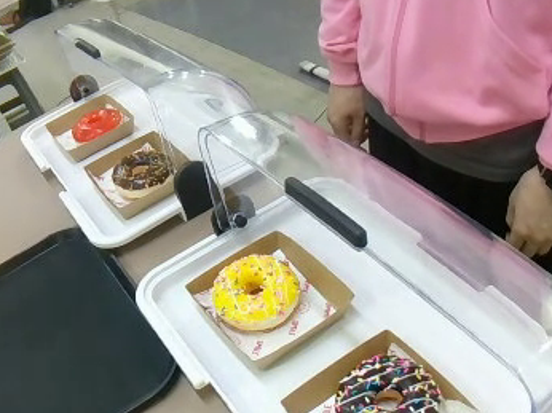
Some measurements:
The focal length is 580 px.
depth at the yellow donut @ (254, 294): 616 mm
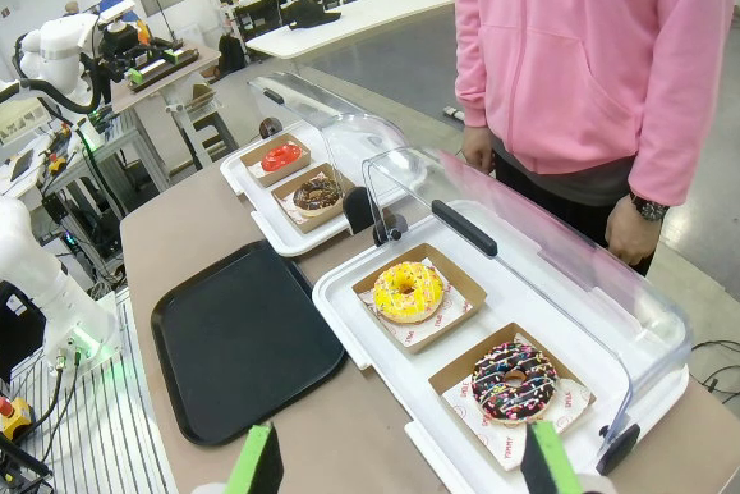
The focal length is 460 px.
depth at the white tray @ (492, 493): 432 mm
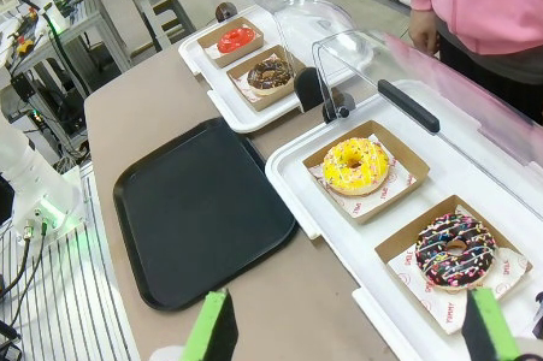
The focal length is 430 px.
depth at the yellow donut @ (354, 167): 616 mm
